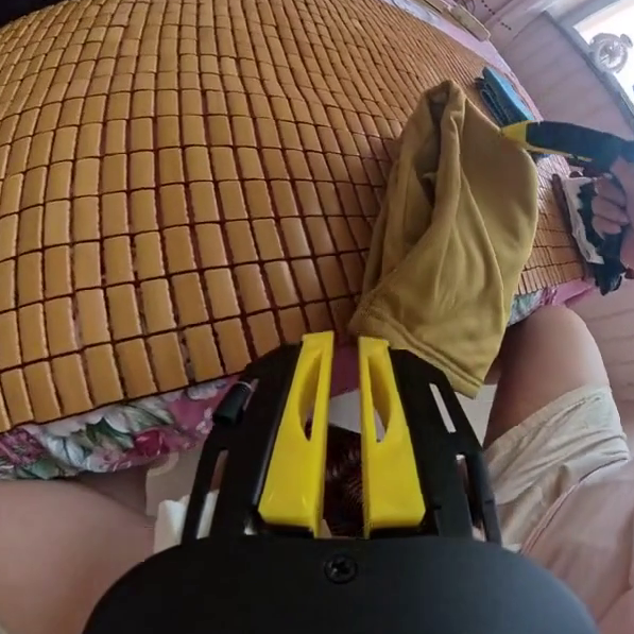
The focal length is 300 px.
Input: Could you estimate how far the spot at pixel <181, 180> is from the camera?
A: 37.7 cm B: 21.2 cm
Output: B
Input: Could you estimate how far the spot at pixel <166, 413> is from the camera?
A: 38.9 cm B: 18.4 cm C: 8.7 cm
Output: B
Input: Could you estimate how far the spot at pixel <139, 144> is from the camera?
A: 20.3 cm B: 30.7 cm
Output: A
